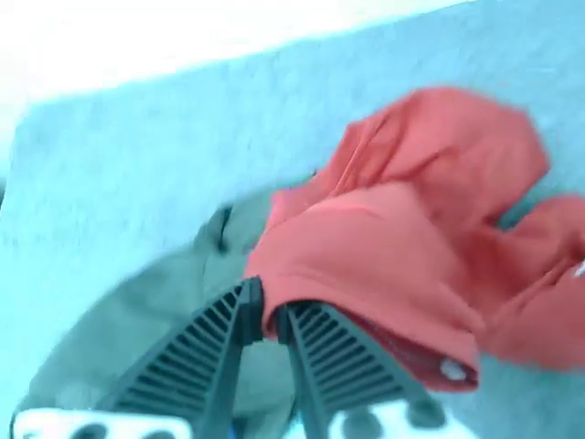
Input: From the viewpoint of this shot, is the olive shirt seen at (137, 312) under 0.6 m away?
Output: yes
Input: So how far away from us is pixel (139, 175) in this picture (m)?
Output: approx. 0.456 m
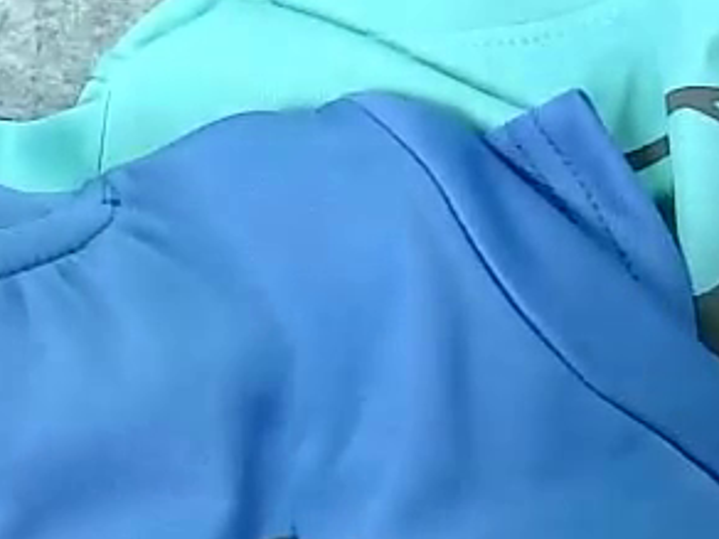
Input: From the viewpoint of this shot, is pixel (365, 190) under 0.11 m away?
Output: no
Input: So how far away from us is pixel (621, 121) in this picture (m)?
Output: approx. 0.242 m
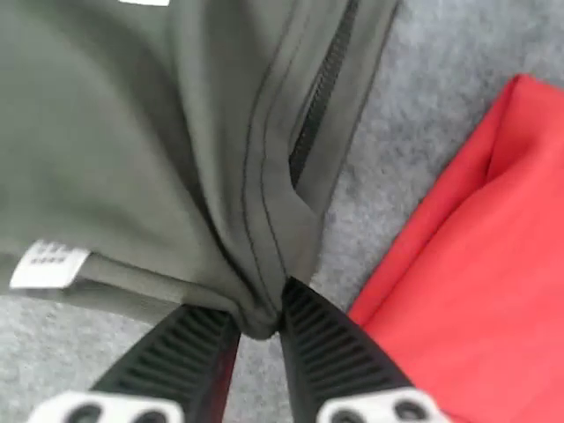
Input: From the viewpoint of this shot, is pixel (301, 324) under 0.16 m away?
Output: yes
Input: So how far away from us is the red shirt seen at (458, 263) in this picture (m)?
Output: approx. 0.171 m
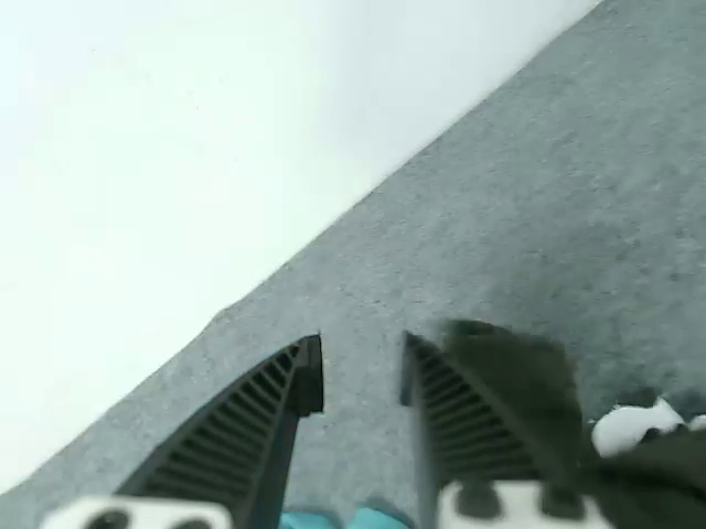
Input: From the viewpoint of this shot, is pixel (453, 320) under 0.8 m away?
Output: yes
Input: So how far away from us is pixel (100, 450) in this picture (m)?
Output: approx. 0.502 m
